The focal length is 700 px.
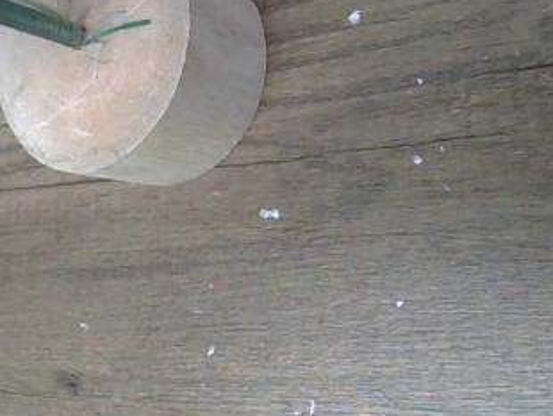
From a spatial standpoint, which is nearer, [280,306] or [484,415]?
[484,415]

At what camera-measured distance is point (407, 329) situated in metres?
0.238

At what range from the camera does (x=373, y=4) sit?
252 mm

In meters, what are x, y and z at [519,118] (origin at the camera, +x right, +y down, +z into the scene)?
(0.078, -0.029, 0.223)

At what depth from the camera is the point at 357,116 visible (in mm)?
252

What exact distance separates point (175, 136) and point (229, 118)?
0.025 meters

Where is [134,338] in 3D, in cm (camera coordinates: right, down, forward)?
(-6.1, 5.6, 29.8)

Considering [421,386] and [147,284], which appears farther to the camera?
[147,284]

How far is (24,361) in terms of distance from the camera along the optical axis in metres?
0.330

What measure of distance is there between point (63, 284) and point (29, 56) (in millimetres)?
108

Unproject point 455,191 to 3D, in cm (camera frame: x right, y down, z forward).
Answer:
(6.0, -0.5, 23.3)

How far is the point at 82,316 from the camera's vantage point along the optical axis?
31.3 centimetres

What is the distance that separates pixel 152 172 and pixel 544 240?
14.1 cm

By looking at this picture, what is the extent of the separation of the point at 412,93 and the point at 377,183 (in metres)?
0.033

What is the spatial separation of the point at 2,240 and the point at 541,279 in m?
0.251

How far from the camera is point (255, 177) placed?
27.2 centimetres

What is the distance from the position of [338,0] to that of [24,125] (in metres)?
0.125

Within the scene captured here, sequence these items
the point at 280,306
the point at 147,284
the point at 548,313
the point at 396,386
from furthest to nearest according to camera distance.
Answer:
the point at 147,284
the point at 280,306
the point at 396,386
the point at 548,313

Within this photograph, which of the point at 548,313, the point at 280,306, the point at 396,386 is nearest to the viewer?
the point at 548,313

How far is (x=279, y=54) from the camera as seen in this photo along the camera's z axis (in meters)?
0.270

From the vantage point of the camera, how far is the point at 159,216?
294 mm

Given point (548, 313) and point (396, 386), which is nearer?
point (548, 313)

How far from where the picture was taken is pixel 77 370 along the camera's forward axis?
31.3 centimetres
